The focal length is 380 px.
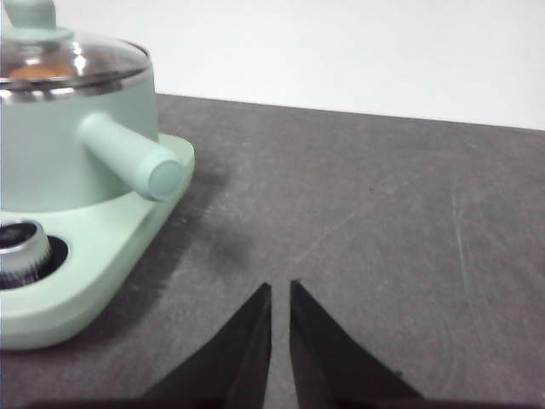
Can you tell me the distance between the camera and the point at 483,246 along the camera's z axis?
372 millimetres

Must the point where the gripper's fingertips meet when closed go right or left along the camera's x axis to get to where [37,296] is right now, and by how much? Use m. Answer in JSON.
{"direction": "left", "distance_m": 0.133}

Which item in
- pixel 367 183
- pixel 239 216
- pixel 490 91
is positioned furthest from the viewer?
pixel 490 91

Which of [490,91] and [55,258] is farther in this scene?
[490,91]

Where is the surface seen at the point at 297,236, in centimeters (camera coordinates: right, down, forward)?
(1.8, 3.2, 37.0)

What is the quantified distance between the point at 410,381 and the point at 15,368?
0.244m

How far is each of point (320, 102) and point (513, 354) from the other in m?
0.532

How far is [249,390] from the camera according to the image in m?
0.084

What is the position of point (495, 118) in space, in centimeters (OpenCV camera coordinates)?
(37.6, -14.7, 67.3)

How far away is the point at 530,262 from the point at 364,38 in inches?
17.44

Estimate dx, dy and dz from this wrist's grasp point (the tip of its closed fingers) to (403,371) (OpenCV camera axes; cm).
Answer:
(7.9, 7.9, 12.6)

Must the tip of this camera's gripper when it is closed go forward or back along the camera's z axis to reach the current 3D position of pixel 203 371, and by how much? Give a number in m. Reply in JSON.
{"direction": "back", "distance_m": 0.049}

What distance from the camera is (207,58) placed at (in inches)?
27.31

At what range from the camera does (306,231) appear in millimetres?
378

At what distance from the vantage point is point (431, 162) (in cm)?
53.8

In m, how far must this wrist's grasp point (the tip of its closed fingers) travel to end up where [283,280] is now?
0.195

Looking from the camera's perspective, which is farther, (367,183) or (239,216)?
(367,183)

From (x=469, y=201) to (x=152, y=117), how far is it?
35.7 centimetres

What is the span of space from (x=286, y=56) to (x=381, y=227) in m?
0.408

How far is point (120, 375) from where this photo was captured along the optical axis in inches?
9.25

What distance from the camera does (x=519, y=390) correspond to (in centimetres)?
24.2

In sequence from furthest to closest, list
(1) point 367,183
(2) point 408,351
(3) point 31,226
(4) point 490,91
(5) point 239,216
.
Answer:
(4) point 490,91 → (1) point 367,183 → (5) point 239,216 → (2) point 408,351 → (3) point 31,226

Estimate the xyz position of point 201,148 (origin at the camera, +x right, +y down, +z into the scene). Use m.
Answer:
(-0.108, -0.076, 0.532)

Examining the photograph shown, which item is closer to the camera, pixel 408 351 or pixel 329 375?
pixel 329 375

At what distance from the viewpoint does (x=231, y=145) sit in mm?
550

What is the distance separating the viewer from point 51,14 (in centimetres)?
27.5

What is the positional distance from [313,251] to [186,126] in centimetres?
35.0
